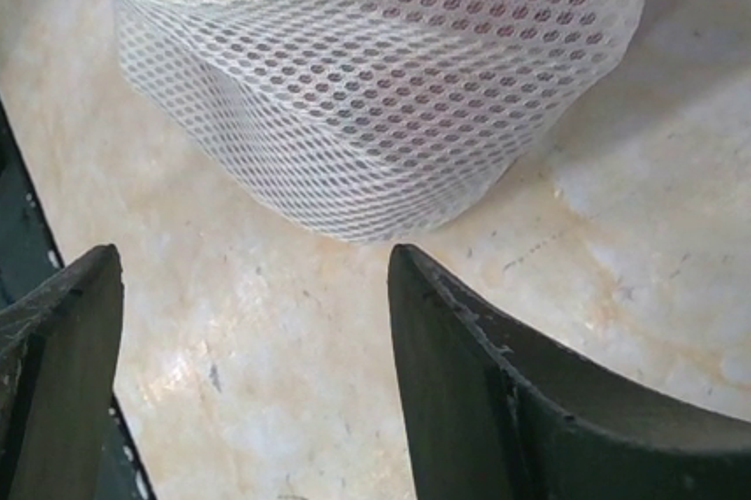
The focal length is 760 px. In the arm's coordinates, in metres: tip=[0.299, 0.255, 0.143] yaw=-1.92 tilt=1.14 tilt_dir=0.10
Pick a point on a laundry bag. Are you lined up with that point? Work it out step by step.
Laundry bag: pixel (365, 69)
Going straight down, the gripper lands at: (539, 245)
Offset right in the picture ≈ 0.002 m
Offset up in the picture ≈ 0.042 m
Picture right, in the arm's axes = (cos(yaw), sin(yaw)) = (cos(-1.92), sin(-1.92)) = (-0.342, -0.940)
Picture up, in the arm's axes = (-sin(yaw), cos(yaw)) = (0.940, -0.342)
Move = offset right · picture right + offset up · picture up = 0.002 · (-0.342, -0.940) + 0.042 · (0.940, -0.342) = (0.039, -0.016) m
Goal = tip + move = (0.299, 0.255) + (0.039, -0.016) = (0.338, 0.239) m
Length of the move = √(0.039² + (-0.016)²) = 0.042 m
Lined up (within 0.02 m)? 0.042 ≥ 0.02, so no
